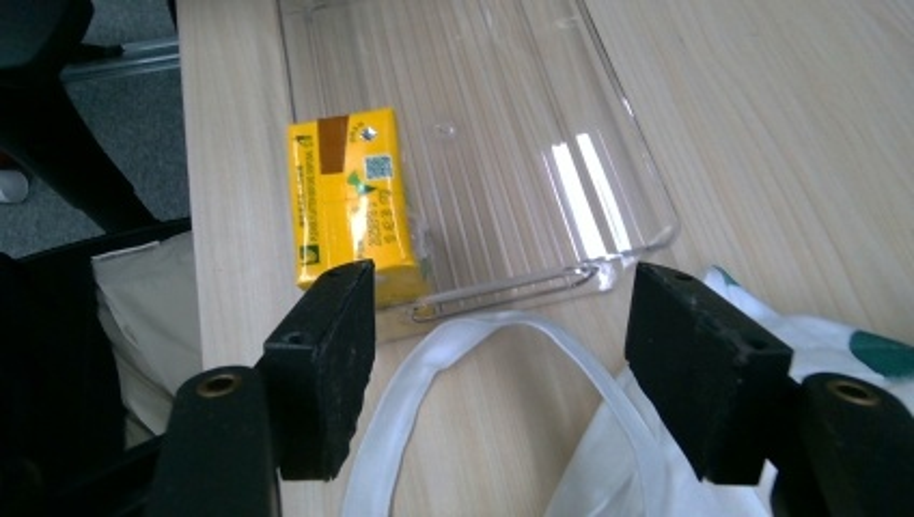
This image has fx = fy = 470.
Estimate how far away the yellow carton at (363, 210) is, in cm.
16.1
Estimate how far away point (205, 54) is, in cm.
32.6
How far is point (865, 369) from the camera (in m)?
0.180
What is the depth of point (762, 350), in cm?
6.6
